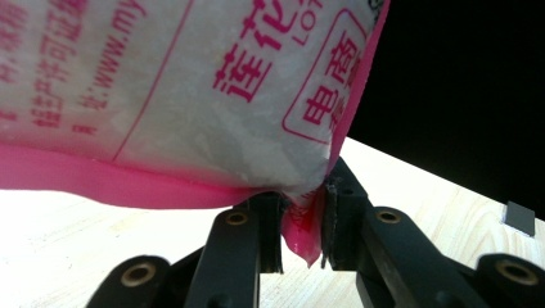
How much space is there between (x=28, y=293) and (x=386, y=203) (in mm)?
241

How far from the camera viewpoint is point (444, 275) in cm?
5.1

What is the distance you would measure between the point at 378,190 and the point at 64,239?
23.8cm

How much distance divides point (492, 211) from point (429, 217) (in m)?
0.074

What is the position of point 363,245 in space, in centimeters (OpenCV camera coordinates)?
(2.4, 2.5, 7.4)

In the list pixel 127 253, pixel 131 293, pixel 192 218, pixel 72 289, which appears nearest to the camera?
pixel 131 293

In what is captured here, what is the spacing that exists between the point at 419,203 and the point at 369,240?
20.9cm

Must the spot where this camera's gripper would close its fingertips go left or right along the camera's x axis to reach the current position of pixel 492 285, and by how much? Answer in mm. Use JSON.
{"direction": "right", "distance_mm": 32}

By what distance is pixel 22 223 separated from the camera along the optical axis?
16.8 centimetres

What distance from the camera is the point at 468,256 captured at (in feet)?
0.653

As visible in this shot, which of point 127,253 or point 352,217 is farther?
point 127,253

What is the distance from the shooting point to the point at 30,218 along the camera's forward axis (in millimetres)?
172

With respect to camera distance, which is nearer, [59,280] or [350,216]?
[350,216]

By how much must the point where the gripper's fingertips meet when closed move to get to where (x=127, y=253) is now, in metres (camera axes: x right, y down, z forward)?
(-0.094, 0.050, 0.047)

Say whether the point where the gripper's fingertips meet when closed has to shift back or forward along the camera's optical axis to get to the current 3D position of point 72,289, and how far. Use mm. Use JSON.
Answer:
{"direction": "forward", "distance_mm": 25}

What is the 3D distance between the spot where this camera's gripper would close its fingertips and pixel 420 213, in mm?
172

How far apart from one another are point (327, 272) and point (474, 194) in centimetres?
20.0

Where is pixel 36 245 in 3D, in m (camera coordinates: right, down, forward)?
(-0.134, 0.052, 0.157)

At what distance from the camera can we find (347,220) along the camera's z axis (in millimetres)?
75

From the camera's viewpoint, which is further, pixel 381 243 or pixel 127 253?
pixel 127 253

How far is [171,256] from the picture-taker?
16.3 centimetres

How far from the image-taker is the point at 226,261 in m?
0.056

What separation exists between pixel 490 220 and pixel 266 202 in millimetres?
256

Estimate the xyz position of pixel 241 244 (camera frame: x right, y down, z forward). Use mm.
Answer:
(-7, 20, 62)

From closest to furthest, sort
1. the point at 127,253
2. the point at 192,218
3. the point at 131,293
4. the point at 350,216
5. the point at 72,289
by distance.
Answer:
the point at 131,293 < the point at 350,216 < the point at 72,289 < the point at 127,253 < the point at 192,218

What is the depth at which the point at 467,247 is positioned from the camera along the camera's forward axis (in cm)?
20.7

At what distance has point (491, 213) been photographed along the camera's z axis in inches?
9.85
